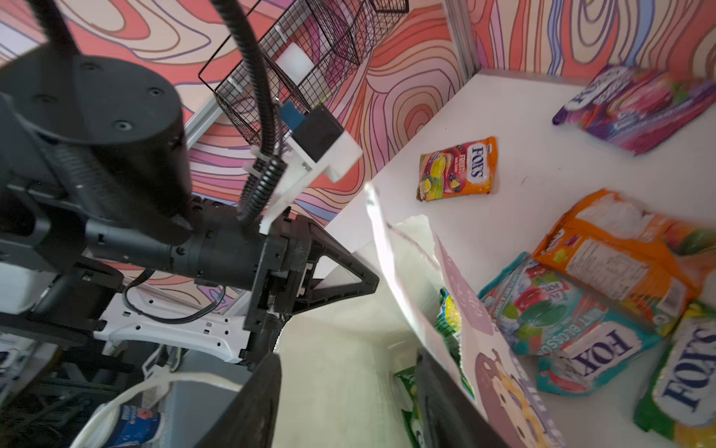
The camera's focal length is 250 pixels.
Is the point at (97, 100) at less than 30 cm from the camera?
Yes

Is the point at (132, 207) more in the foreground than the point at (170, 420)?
Yes

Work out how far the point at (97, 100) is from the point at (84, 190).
Around 3.8 cm

